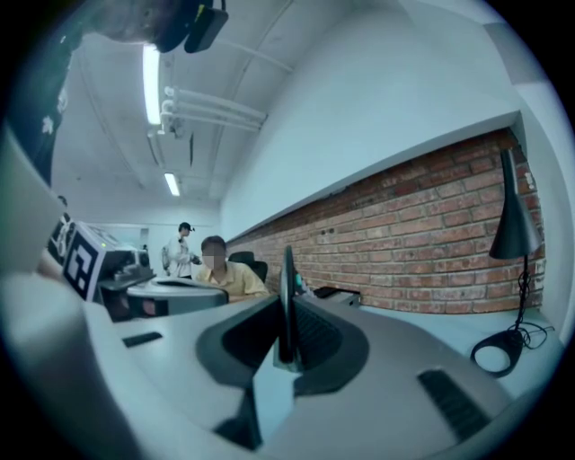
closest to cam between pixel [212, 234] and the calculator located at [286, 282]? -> calculator located at [286, 282]
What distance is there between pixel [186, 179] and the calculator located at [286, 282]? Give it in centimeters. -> 427
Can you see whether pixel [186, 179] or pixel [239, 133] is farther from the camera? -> pixel [186, 179]
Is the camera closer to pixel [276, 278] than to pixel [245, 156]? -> yes
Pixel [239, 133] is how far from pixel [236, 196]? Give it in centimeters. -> 112
